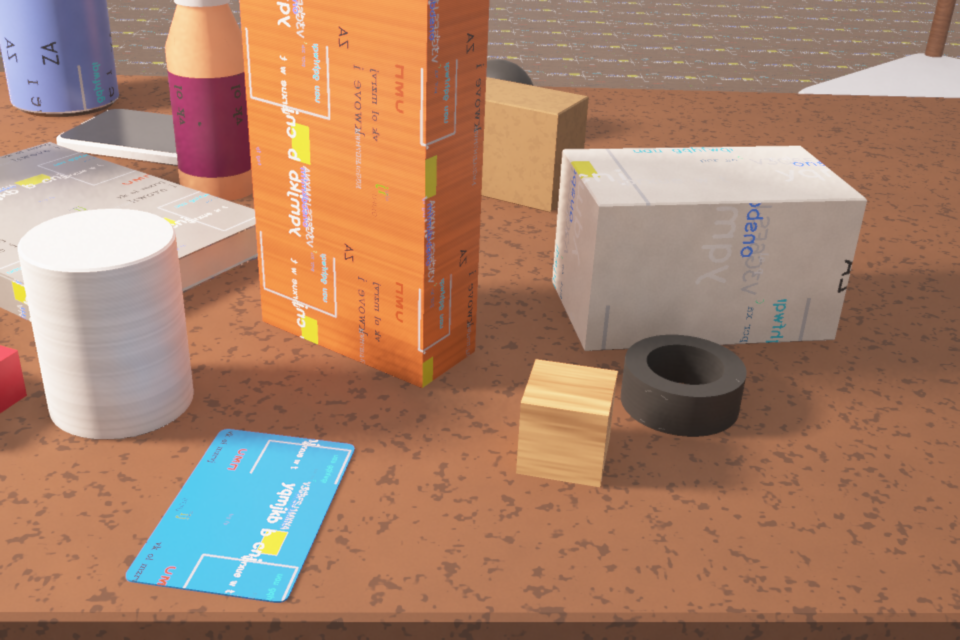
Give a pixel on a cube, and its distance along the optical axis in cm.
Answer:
[566,422], 37.2 cm

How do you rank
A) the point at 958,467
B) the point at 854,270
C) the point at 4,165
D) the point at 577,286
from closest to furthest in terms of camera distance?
the point at 958,467, the point at 577,286, the point at 854,270, the point at 4,165

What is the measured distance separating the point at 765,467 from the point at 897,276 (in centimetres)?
20.8

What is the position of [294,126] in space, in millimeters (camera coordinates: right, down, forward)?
(-75, -79, 421)

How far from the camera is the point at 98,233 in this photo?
1.273 ft

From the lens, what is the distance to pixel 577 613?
0.33 meters

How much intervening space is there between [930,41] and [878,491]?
1556 mm

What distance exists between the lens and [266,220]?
0.45m

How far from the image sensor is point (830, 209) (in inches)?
17.82

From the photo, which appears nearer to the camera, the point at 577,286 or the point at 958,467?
the point at 958,467

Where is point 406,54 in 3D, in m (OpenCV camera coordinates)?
(-0.027, -0.096, 0.374)

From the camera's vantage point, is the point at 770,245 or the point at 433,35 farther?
the point at 770,245

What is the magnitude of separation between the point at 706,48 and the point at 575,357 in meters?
3.39

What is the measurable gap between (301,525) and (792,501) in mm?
178

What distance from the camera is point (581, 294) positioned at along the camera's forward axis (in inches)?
18.52

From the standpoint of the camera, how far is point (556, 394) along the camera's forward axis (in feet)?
1.24

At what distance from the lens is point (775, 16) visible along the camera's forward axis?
4135 mm

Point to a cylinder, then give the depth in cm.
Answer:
(108,321), 37.3 cm

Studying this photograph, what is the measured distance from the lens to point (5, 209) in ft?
1.76
